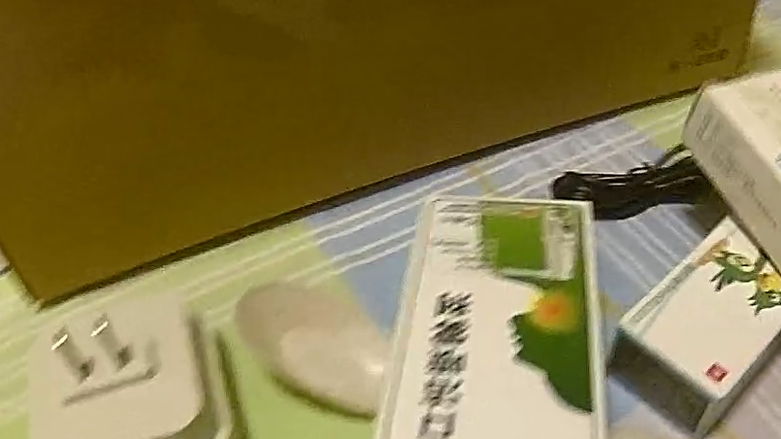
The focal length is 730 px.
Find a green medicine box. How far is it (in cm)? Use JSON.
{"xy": [495, 377], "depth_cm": 18.0}
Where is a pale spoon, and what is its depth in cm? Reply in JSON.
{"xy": [315, 338], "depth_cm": 22.5}
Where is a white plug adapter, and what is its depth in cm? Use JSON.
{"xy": [131, 391], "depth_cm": 19.2}
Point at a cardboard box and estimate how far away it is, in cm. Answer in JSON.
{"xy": [354, 27], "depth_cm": 22.1}
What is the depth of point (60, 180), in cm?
21.4
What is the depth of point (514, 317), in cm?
19.4
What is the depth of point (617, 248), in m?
0.26
